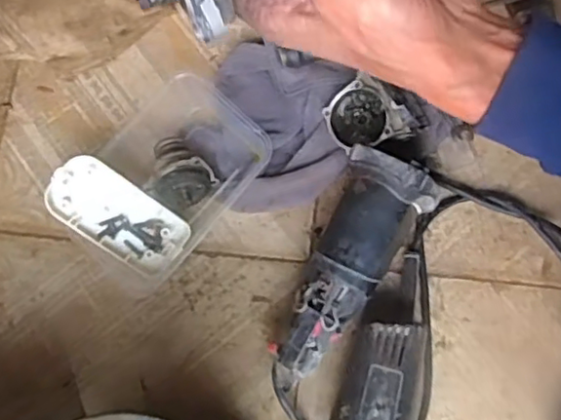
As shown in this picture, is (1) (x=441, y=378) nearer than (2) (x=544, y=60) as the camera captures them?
No

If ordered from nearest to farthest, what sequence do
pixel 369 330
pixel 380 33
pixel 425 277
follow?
pixel 380 33, pixel 369 330, pixel 425 277

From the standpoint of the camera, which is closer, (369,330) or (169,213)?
(369,330)

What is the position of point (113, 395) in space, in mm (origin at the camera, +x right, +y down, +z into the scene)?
(-140, 156, 534)

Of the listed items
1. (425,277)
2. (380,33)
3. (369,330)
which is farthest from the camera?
(425,277)

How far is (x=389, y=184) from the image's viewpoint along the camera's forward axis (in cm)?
48.2

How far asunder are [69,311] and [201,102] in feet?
0.71

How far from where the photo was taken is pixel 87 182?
530 millimetres

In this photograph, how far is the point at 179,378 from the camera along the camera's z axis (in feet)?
1.75

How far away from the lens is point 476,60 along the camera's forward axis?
28.4cm

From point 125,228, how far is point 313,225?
16.3 centimetres

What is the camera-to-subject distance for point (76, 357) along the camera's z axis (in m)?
0.54

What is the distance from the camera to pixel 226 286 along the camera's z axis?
0.55m

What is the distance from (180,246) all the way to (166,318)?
0.06 meters

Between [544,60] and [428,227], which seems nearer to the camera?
[544,60]

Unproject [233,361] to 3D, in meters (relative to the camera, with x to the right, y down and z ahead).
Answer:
(-0.040, 0.128, 0.534)

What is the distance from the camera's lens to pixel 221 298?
21.55 inches

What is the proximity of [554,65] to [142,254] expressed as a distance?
375 millimetres

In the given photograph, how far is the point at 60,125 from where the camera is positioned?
0.59 metres

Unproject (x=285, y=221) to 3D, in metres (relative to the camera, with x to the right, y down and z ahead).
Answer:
(0.005, 0.010, 0.559)

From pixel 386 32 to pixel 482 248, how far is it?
31.6 centimetres

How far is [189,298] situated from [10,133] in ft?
0.77

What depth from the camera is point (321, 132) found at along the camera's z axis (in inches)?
21.69
